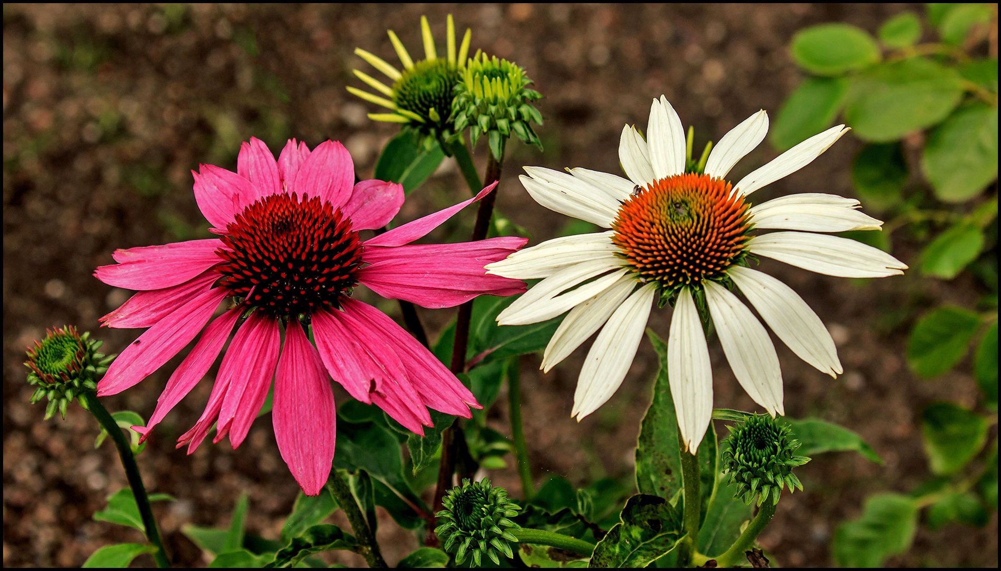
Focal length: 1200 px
[INFO] the white petal at (690, 371) real-world length: 1.5 inches.
[INFO] the pink petal at (303, 412) span: 1.7 inches.
[INFO] shallower of the flower stem at (130, 475) and the white petal at (690, 371): The white petal.
[INFO] the white coneflower at (688, 265) distance from viewpoint: 11.6 inches.
[INFO] the pink petal at (303, 412) - width: 0.6 inches.
[INFO] direct distance the white coneflower at (688, 265)–the flower stem at (130, 475): 6.6 inches.
